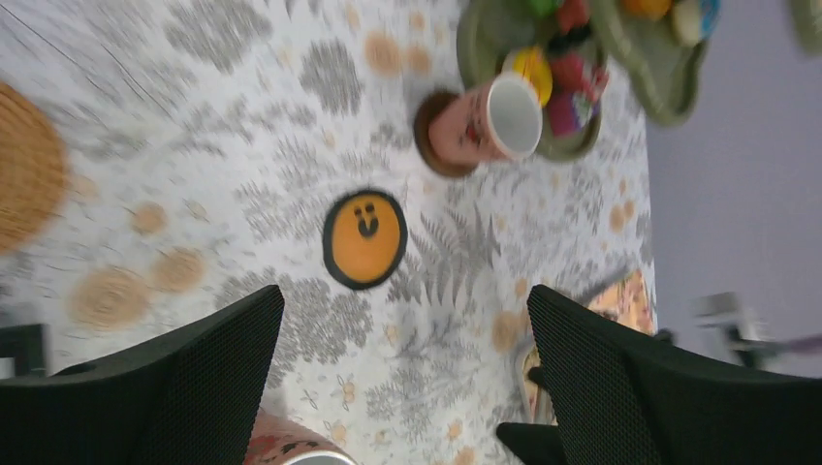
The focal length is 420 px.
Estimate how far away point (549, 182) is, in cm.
52.1
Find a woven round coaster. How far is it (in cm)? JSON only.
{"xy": [32, 150], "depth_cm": 23.3}
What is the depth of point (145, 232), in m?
0.269
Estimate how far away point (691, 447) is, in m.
0.065
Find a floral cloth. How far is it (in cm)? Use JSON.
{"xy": [230, 106], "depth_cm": 30.0}
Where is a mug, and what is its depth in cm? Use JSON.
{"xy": [487, 130], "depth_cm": 32.6}
